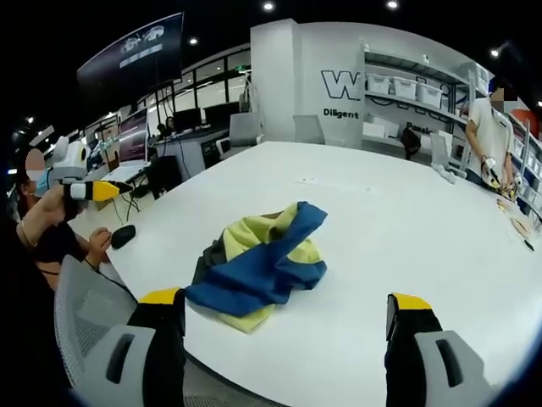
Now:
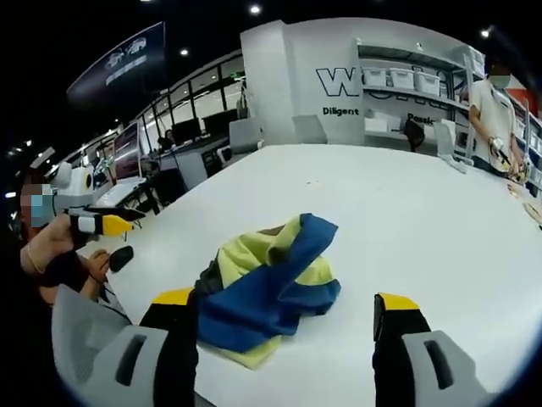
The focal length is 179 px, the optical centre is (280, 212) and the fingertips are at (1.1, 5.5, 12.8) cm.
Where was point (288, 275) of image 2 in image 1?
[285, 248]
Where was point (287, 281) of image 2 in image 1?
[284, 252]
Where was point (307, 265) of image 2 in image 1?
[301, 240]
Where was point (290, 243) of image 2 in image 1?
[287, 224]
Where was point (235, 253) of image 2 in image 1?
[239, 233]
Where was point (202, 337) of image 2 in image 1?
[204, 302]
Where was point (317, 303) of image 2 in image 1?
[306, 278]
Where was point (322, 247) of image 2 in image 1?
[313, 227]
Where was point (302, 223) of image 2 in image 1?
[299, 208]
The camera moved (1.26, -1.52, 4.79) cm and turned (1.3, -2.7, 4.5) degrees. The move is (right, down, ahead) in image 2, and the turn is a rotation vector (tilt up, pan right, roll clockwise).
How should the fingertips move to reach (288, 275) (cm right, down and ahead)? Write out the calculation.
Match in image 1: (285, 248)
Lens distortion: too large to triangulate
Depth by eye ≈ 17.3 cm
Right of the camera ≈ 0.8 cm
Down from the camera ≈ 6.4 cm
Offset = (right, down, depth) − fingertips = (0.8, 6.4, 17.3) − (1.1, 5.5, 12.8) = (-0.3, 0.9, 4.5) cm
Would the fingertips close on that exact spot? no
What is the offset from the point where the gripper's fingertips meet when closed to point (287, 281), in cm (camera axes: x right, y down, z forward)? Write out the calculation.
Match in image 1: (284, 252)
Lens distortion: too large to triangulate
Depth by eye ≈ 17.2 cm
Right of the camera ≈ 0.7 cm
Down from the camera ≈ 6.9 cm
Offset = (right, down, depth) − fingertips = (0.7, 6.9, 17.2) − (1.1, 5.5, 12.8) = (-0.4, 1.4, 4.4) cm
Would the fingertips close on that exact spot? no
